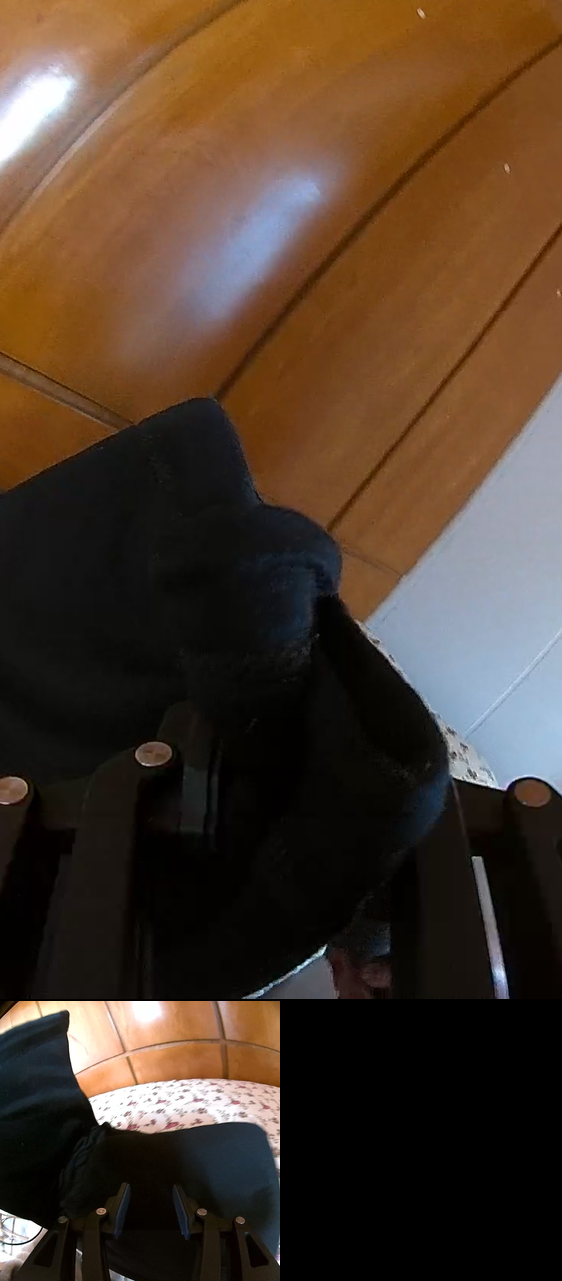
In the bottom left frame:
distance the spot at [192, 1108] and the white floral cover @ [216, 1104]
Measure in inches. Straight line: 2.9 in.
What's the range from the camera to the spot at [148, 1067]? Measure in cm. The camera is 53.1 cm from the spot at [148, 1067].
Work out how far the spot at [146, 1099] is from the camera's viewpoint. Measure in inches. About 17.1 in.
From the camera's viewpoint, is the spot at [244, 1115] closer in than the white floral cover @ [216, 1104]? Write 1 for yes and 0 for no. 1
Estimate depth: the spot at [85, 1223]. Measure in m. It's roughly 0.061 m from the lens.
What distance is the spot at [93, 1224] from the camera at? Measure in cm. Maybe 6.0 cm.
